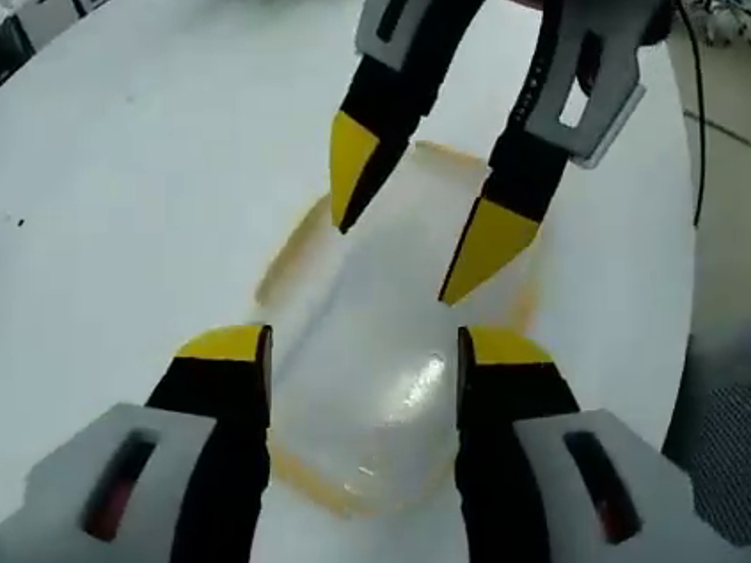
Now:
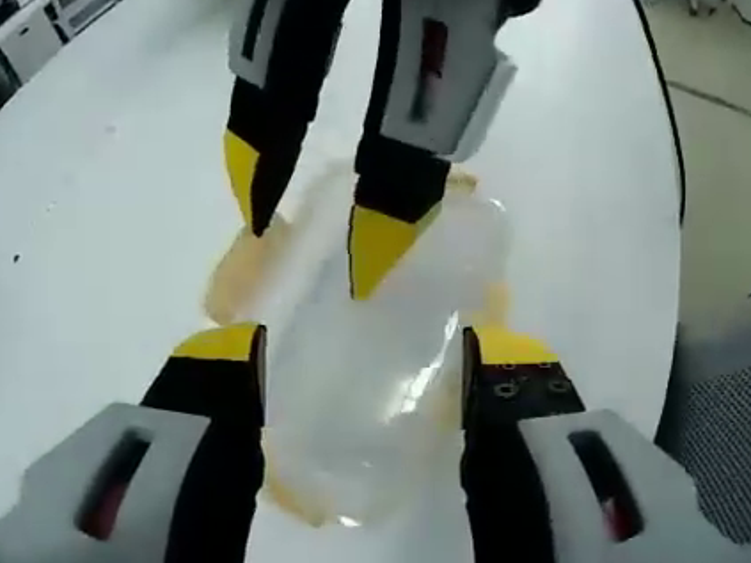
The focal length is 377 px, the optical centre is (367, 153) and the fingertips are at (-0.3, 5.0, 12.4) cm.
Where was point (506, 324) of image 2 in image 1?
[527, 329]
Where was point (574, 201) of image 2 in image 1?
[601, 217]
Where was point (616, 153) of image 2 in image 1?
[642, 174]
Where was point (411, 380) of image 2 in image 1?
[416, 377]
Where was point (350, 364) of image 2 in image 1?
[362, 358]
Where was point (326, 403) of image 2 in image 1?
[335, 398]
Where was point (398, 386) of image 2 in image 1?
[404, 382]
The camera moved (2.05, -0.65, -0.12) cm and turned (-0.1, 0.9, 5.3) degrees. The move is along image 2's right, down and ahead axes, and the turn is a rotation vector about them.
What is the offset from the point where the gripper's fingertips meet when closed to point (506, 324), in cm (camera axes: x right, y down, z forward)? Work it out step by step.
Match in image 1: (527, 329)
Lens distortion: too large to triangulate
Depth ≈ 20.1 cm
Right of the camera ≈ 8.5 cm
Down from the camera ≈ 10.4 cm
Offset = (right, down, depth) − fingertips = (8.5, 10.4, 20.1) − (-0.3, 5.0, 12.4) = (8.8, 5.4, 7.7) cm
Between the fingers? no
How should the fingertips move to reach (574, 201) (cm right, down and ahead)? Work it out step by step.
Match in image 1: (601, 217)
Lens distortion: too large to triangulate
Depth ≈ 25.0 cm
Right of the camera ≈ 15.5 cm
Down from the camera ≈ 3.6 cm
Offset = (right, down, depth) − fingertips = (15.5, 3.6, 25.0) − (-0.3, 5.0, 12.4) = (15.8, -1.4, 12.6) cm
Between the fingers? no
